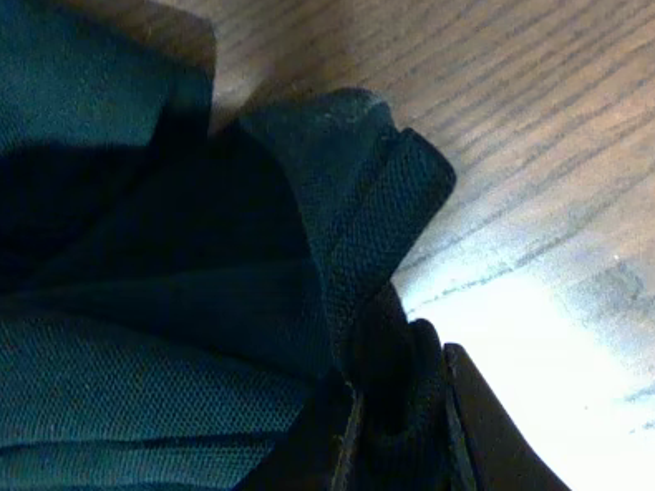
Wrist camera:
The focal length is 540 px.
<question>What side-to-side motion aligns the claw with the black cloth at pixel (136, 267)?</question>
<answer>74 millimeters to the left</answer>
